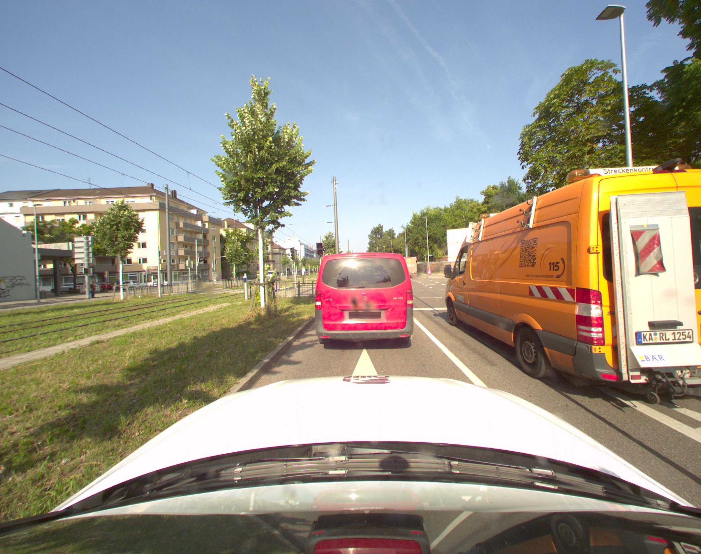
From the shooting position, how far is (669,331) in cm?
277

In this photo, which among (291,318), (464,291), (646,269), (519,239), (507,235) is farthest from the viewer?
(291,318)

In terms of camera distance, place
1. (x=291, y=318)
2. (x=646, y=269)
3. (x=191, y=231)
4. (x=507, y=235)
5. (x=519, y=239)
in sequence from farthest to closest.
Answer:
(x=191, y=231), (x=291, y=318), (x=507, y=235), (x=519, y=239), (x=646, y=269)

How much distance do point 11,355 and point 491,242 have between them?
9376 millimetres

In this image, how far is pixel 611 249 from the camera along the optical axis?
2767 mm

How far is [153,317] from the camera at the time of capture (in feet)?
34.0

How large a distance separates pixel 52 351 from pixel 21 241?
36.1 m

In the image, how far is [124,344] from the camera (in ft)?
20.1

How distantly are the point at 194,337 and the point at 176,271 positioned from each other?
60.6 metres

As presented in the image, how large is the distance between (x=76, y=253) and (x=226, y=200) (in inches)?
1657

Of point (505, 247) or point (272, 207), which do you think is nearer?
point (505, 247)

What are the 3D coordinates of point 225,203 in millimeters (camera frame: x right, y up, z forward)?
(-3653, 2139, 8492)

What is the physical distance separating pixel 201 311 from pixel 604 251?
39.8 feet

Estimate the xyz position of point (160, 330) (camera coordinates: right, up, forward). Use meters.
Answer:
(-4.72, -1.32, 7.39)

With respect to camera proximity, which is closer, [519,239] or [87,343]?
[519,239]

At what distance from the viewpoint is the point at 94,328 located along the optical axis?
29.2 ft

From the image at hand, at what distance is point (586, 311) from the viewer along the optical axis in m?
2.92

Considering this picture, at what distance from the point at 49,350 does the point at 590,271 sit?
9283mm

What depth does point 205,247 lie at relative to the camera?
67513mm

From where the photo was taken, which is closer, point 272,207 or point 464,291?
point 464,291

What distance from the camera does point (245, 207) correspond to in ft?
27.8

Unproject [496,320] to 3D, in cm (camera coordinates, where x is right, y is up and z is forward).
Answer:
(254, -74, 490)

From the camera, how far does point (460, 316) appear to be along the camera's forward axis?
6.94 m
